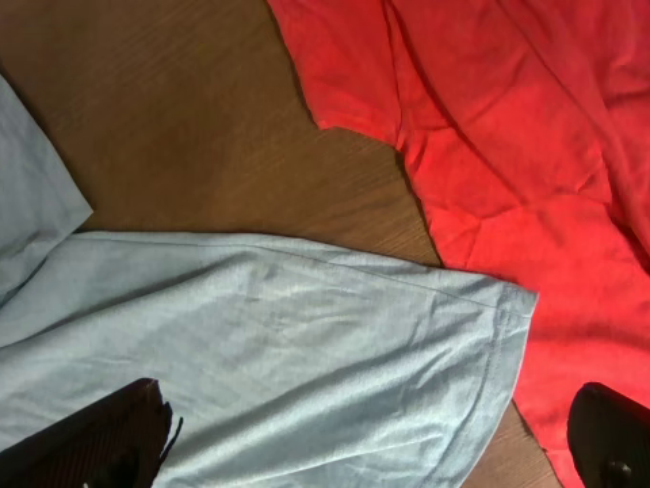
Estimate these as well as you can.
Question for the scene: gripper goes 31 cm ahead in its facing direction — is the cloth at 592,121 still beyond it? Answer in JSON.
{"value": false}

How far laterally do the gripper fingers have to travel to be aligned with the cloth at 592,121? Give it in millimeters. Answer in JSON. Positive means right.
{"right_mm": 145}

